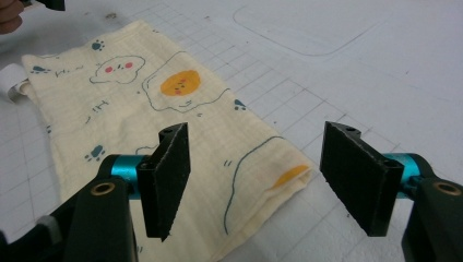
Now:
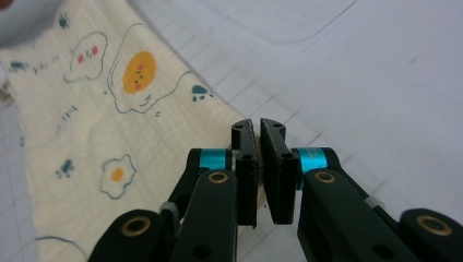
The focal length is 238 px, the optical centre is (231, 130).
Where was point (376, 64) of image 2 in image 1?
[382, 73]
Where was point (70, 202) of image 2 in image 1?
hidden
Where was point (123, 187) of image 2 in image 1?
hidden
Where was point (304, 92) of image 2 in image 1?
[330, 87]
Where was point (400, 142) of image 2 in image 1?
[406, 120]
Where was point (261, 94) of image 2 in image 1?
[296, 86]
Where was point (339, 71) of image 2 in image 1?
[355, 75]
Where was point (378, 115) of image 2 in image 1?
[388, 103]
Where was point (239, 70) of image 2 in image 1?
[275, 70]
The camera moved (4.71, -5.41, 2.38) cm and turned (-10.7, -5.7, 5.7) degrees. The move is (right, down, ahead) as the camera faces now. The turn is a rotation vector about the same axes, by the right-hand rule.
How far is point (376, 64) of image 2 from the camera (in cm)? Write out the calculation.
Same point in image 1: (382, 73)
Lens distortion: small
Corrected for the turn = (382, 73) rotated by (10.7, 5.7, -5.7) degrees = (421, -2)
Disparity in y = -2 - 64 = -66 px
Pixels from centre = -2 - 130 = -132 px
Depth = (focal length * move down - pixels from centre * move ahead) / disparity = (238 * (-5.41) - (-132) * 2.38) / (-66) = (-1287.58 - (-314.16)) / (-66) = -973.42 / (-66) = 14.7 cm
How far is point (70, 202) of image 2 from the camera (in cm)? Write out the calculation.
Same point in image 1: hidden, so can't triangulate
Depth ≈ 16.4 cm
